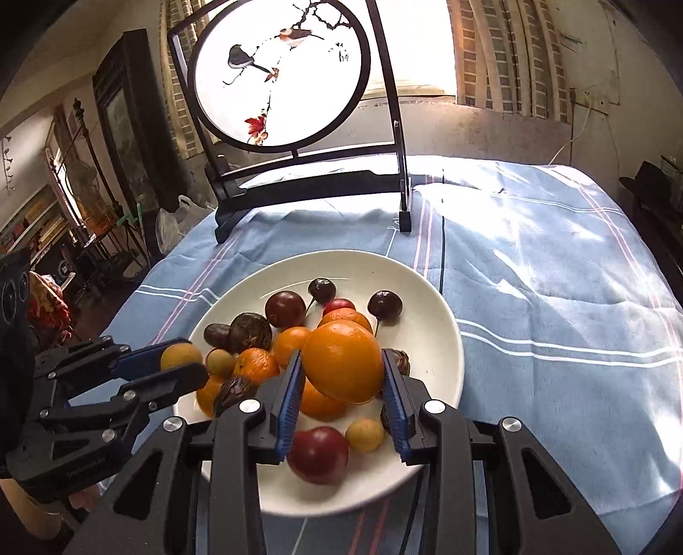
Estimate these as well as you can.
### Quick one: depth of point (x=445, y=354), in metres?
That's 0.183 metres.

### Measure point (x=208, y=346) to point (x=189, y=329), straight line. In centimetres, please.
That's roughly 6.1 centimetres.

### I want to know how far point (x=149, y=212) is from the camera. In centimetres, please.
Roughly 130.9 centimetres.

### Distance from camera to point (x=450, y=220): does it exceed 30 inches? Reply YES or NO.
NO

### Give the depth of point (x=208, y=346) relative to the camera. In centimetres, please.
About 24.7 centimetres.

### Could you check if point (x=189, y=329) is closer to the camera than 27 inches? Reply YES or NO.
YES

